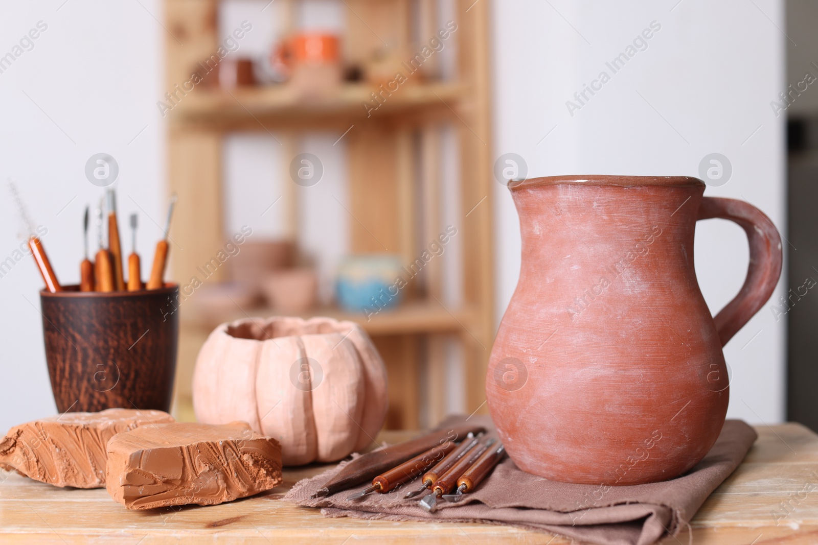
Estimate the camera's range to the pottery carving tool near x=390, y=459. No need to be exact. Write numbers in words.
Answer: Seventy-six centimetres.
Estimate the camera's range to the terracotta clay jug. No need to be exact. Write numbers in words.
Answer: Seventy centimetres.
Estimate the camera's range to the piece of clay near x=190, y=464. No need to be exact. Write numbers in words.
Answer: Seventy centimetres.
